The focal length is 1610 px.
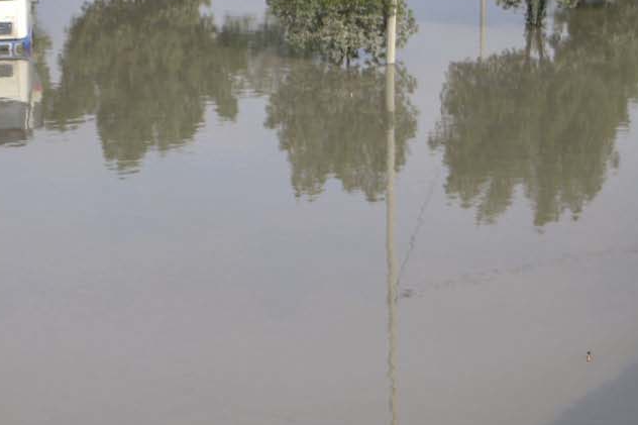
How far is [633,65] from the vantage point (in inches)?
1045

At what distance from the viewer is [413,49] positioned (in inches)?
1062

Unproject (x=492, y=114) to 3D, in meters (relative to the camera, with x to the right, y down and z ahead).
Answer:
(2.34, -1.33, 22.33)

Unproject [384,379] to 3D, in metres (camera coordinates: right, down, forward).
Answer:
(0.48, 1.24, 11.97)

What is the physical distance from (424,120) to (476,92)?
7.16 feet

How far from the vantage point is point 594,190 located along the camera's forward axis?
18.4 m

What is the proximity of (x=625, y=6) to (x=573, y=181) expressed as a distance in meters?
14.7

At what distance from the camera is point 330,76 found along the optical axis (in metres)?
24.6

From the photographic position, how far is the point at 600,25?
30.4m

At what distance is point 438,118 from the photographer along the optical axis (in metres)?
21.9

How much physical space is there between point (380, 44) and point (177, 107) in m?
4.21

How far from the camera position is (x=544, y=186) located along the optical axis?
734 inches

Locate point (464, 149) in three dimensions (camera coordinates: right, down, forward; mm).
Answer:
(1791, -768, 20221)

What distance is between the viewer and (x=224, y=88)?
23.9 metres

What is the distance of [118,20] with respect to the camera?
3038cm
